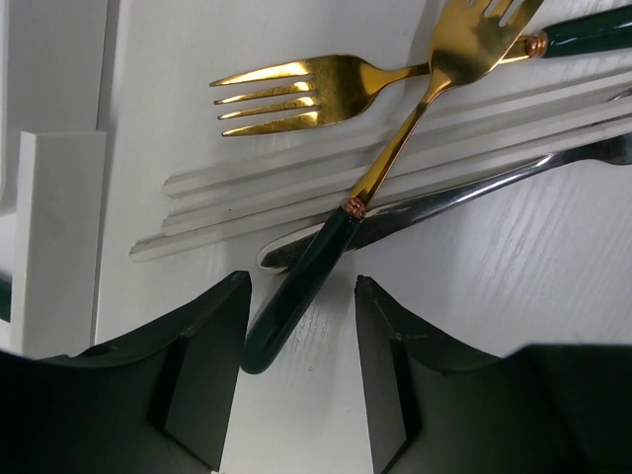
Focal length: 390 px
Weighing the gold fork located at (474, 30) against the silver utensil located at (474, 193), the one closer to the hand is the silver utensil.
